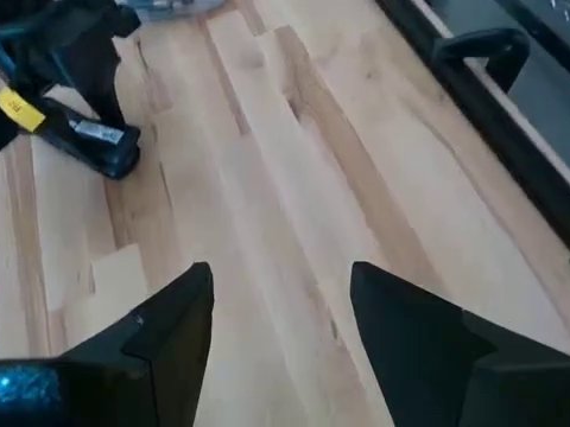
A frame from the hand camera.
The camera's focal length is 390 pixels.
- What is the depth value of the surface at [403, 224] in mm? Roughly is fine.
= 325
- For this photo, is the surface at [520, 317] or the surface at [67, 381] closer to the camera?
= surface at [67, 381]
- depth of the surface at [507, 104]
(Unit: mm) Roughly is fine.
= 357
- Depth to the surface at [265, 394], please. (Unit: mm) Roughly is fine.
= 275
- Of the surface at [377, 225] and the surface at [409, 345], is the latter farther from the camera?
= no
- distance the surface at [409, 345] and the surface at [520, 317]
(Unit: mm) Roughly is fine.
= 259
